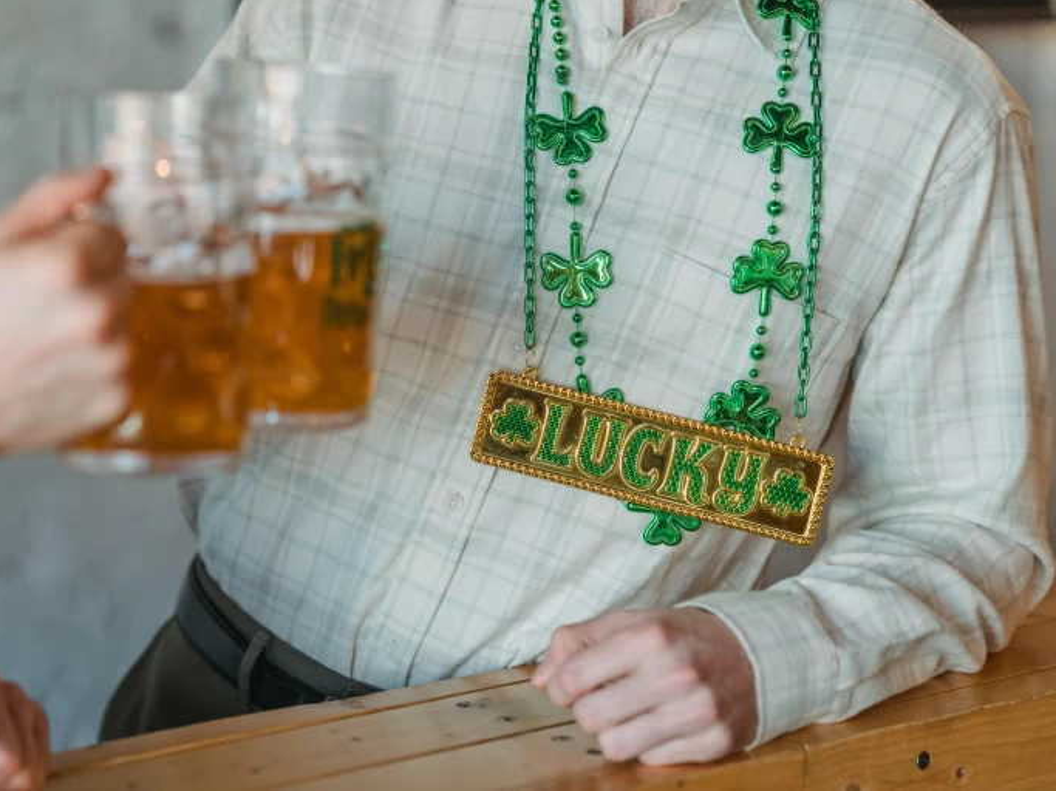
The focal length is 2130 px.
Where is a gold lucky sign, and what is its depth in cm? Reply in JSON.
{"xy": [651, 458], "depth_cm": 134.7}
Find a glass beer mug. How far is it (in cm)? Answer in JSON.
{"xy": [175, 278], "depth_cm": 93.8}
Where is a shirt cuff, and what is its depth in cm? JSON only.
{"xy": [780, 655], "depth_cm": 123.9}
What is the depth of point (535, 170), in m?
1.39
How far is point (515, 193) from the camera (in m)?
1.39
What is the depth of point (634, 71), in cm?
137.4
